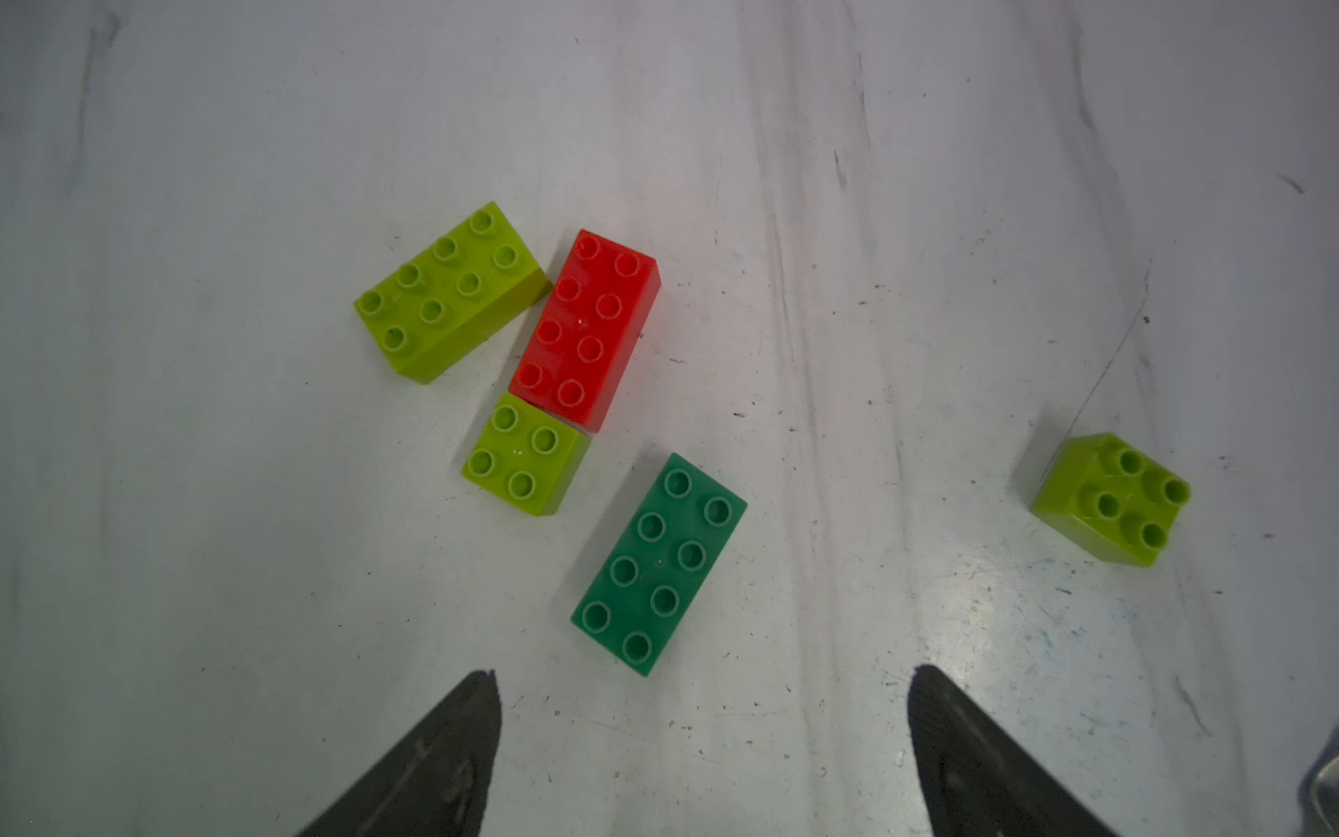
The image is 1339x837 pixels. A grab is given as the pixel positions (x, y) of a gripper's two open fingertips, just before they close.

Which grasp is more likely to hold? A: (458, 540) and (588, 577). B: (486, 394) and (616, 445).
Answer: B

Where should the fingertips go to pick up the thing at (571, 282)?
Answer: [[508, 343], [639, 412]]

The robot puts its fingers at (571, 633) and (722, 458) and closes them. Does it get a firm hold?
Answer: Yes

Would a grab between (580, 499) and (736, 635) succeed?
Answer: Yes

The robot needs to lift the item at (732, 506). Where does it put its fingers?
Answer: [[600, 512], [724, 601]]

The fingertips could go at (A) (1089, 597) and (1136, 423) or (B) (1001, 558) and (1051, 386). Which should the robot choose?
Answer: A

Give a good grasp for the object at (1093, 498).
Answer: [[1061, 567], [1136, 434]]

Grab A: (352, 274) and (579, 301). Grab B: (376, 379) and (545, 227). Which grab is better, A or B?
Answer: B

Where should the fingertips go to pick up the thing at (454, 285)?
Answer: [[365, 377], [550, 223]]

